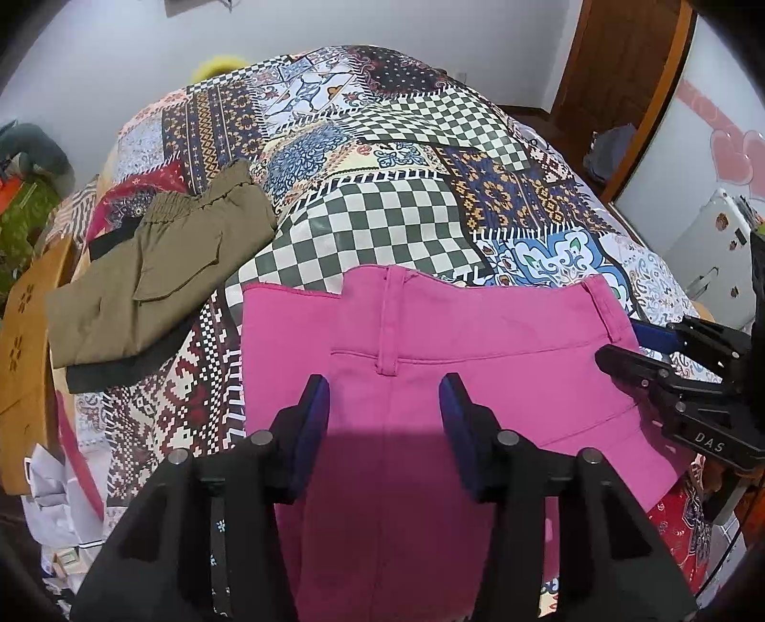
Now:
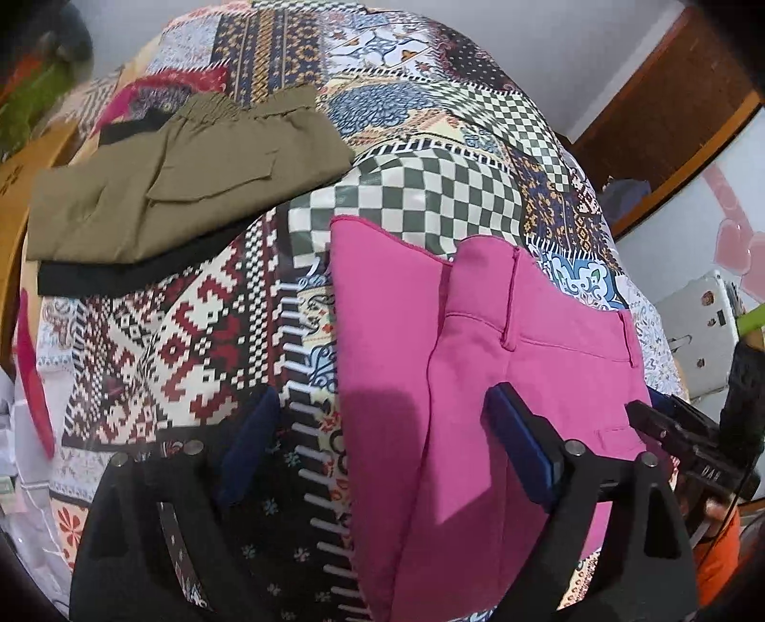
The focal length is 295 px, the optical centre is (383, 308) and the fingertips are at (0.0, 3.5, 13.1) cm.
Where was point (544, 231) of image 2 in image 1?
[496, 221]
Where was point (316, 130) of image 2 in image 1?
[248, 205]
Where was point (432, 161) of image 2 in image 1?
[337, 201]
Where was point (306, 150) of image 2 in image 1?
[242, 226]
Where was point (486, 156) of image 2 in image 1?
[404, 170]
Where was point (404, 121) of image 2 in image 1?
[322, 167]
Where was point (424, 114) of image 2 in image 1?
[338, 151]
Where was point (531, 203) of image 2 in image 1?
[471, 197]
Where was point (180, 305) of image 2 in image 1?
[166, 383]
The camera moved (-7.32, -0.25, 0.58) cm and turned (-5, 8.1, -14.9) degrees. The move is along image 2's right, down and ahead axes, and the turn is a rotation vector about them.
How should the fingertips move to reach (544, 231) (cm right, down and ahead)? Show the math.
Match in image 1: (496, 221)
Lens distortion: too large to triangulate
Depth by eye ~ 26.7 cm
Right of the camera ~ 16.7 cm
Down from the camera ~ -8.0 cm
Offset = (right, down, depth) - fingertips = (16.7, -8.0, 26.7) - (0.0, 3.5, 13.1) = (16.7, -11.5, 13.6) cm
Would closing now pinch that exact spot? no
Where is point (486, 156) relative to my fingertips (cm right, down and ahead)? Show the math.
Match in image 1: (404, 170)
Lens distortion: too large to triangulate
Depth by eye ~ 22.9 cm
Right of the camera ~ 9.2 cm
Down from the camera ~ -13.7 cm
Offset = (right, down, depth) - fingertips = (9.2, -13.7, 22.9) - (0.0, 3.5, 13.1) = (9.2, -17.2, 9.8) cm
Would closing now pinch that exact spot? no
